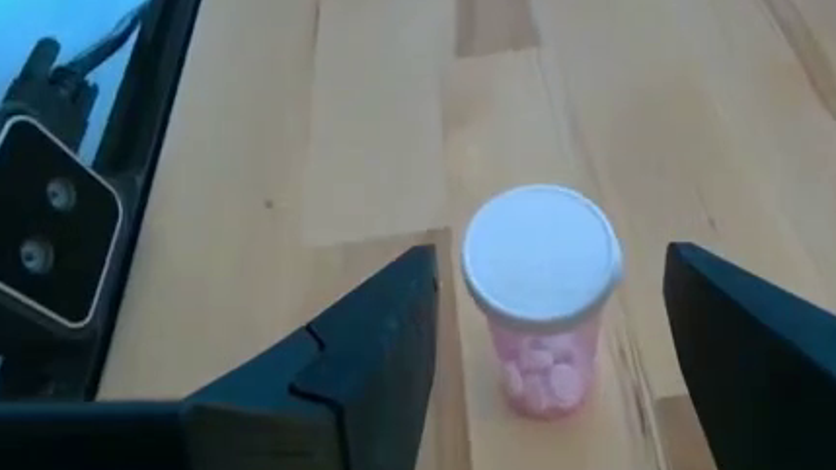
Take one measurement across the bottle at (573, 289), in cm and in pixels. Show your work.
True size ≈ 2.3 cm
Edge pixels: (488, 321), (620, 272)
Size in the image = √((620 − 488)² + (321 − 272)²) = 141 px
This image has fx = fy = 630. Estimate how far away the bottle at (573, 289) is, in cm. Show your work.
Distance from the camera = focal length × true size / size in the image = 630 × 2.3 / 141 = 10.3 cm
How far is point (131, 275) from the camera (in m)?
0.18
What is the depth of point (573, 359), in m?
0.12
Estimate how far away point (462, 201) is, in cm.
18.9
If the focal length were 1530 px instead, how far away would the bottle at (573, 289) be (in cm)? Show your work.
Distance from the camera = focal length × true size / size in the image = 1530 × 2.3 / 141 = 25.0 cm
